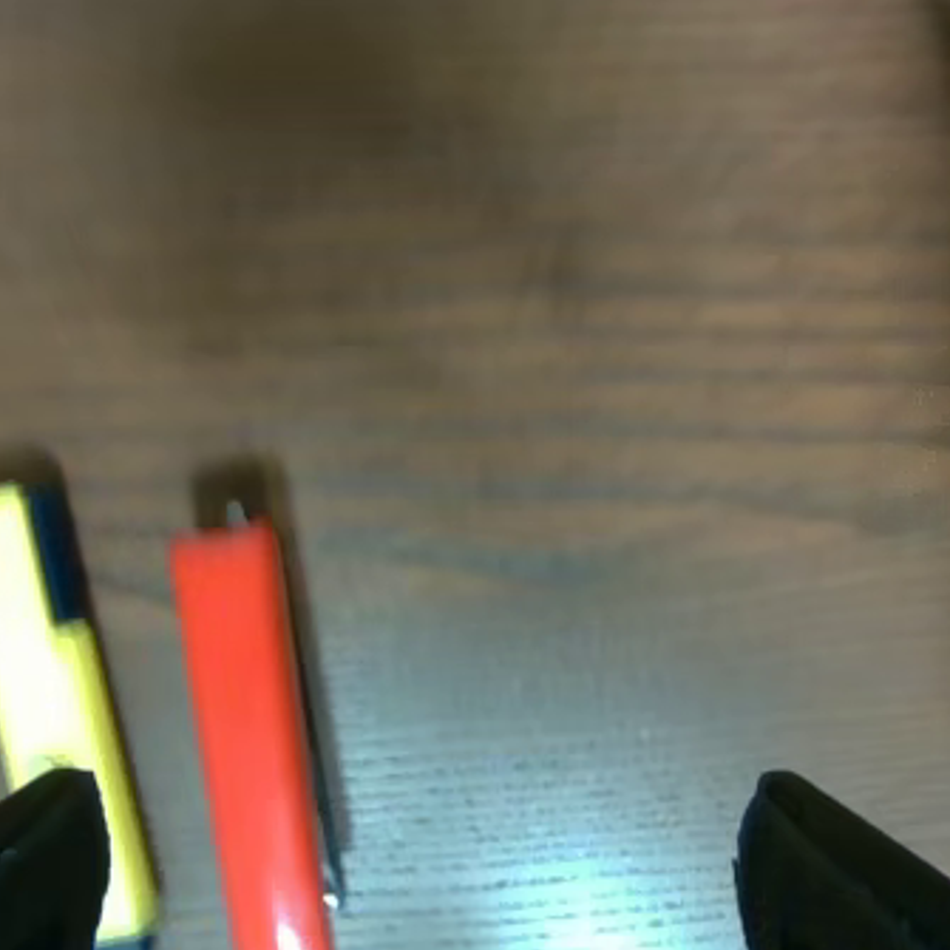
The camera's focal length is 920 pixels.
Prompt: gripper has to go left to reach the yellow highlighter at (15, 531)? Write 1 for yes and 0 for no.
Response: 1

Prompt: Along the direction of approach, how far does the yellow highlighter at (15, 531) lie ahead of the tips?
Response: 11.1cm.

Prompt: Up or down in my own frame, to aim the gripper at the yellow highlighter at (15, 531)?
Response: Down.

